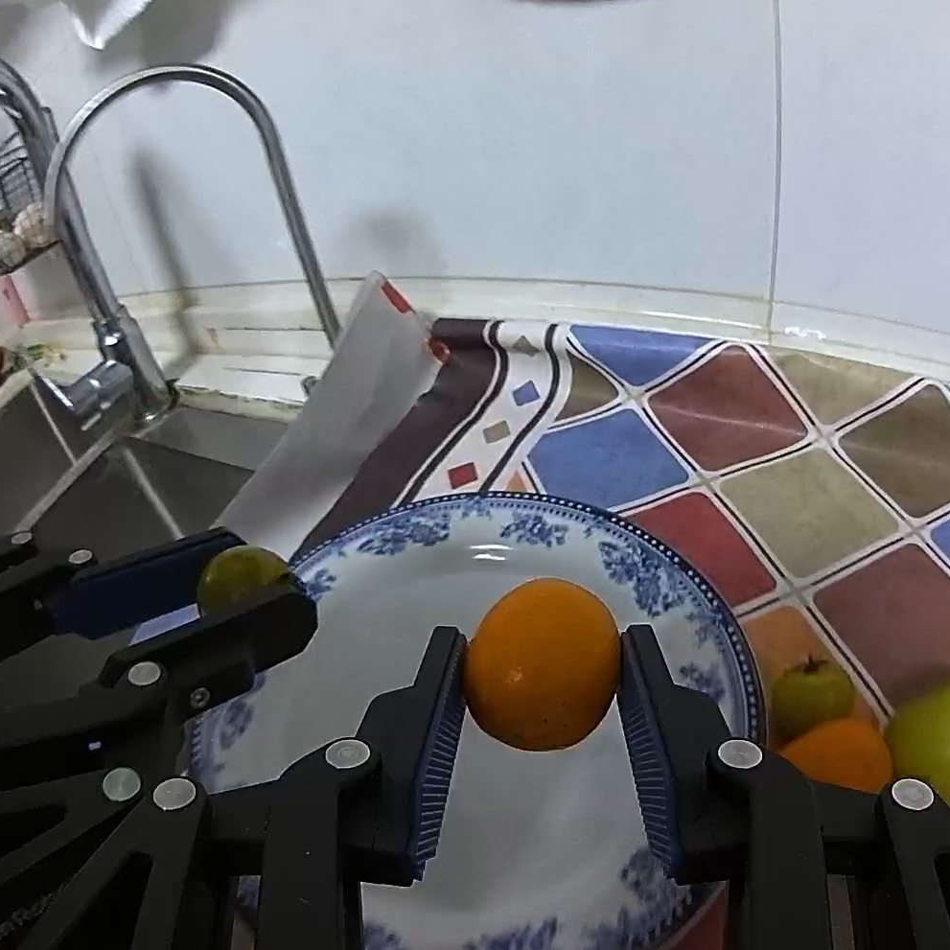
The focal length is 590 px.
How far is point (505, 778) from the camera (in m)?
0.189
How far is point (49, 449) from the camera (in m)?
0.465
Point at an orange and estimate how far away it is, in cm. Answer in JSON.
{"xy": [541, 663], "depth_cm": 10.7}
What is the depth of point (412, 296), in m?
0.382
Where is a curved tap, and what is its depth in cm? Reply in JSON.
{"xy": [268, 137], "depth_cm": 22.6}
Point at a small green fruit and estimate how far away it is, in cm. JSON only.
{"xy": [812, 694], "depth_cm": 17.6}
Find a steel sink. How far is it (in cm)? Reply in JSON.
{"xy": [55, 486], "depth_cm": 40.8}
